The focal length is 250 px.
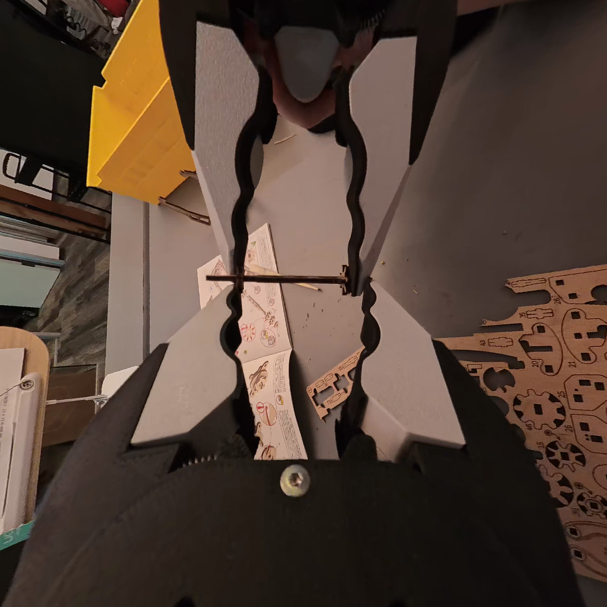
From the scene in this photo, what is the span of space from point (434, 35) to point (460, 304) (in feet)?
0.499

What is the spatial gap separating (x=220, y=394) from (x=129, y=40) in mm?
594

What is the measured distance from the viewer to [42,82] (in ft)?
2.371

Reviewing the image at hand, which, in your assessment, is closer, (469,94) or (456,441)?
(456,441)

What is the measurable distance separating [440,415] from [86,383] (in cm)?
297.2

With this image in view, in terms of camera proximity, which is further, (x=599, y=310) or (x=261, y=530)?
(x=599, y=310)

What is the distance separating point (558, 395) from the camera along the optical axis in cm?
15.1

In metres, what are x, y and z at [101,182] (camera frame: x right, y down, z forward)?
(-0.314, -0.189, 0.396)

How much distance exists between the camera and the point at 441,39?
0.298ft

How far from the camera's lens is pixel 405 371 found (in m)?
0.078

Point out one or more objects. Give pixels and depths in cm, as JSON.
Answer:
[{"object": "thin slotted wooden strip", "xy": [292, 278], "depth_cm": 14.0}, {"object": "grey table", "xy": [476, 148], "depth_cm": 19.5}, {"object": "large laser-cut wooden sheet", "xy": [542, 377], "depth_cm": 15.5}, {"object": "yellow bin", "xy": [137, 131], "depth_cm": 32.8}, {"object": "open instruction booklet", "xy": [266, 328], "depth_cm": 28.6}]

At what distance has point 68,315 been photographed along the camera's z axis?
3.032 metres

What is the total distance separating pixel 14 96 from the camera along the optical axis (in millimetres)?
672

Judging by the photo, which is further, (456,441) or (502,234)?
(502,234)

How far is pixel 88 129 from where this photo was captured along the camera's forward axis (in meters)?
0.757

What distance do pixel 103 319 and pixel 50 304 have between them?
1.943 m

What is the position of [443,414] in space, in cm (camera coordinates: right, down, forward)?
(3.6, 2.9, 6.6)

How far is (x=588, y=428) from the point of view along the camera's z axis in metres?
0.142
